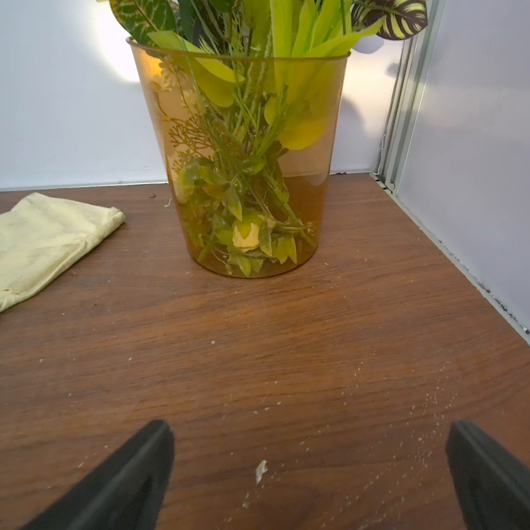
Could you work out how far sideways the hand needs to shift to line up with the cream glove at column 1, row 271 in inches? Left by 10.2 in.
Please estimate how far the cream glove at column 1, row 271 lies ahead of the gripper tips along its pointing axis. Measure in inches. Approximately 6.4 in.
